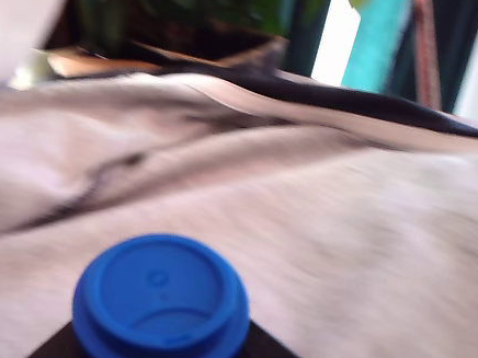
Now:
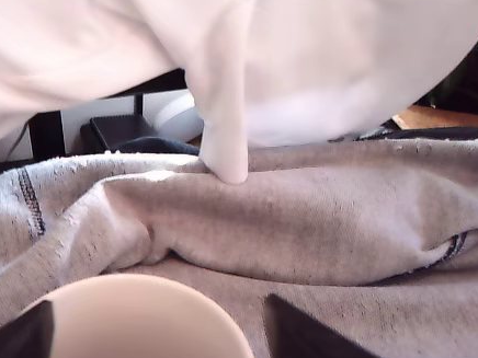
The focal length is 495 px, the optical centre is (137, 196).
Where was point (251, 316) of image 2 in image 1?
out of view
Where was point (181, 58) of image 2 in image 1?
out of view
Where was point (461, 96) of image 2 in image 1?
[130, 46]
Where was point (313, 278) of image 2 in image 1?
out of view
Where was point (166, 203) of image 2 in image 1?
out of view
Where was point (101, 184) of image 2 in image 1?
out of view
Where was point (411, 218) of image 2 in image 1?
[51, 159]
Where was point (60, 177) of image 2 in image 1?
out of view
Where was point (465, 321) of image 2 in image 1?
[97, 251]
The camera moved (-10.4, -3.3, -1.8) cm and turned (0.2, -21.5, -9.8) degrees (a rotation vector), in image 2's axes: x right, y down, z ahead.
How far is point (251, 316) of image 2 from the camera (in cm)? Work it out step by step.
In image 1: out of view, so can't triangulate
Depth by eye ≈ 27.1 cm
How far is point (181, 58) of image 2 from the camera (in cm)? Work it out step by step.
In image 1: out of view, so can't triangulate
Depth by eye ≈ 25.0 cm
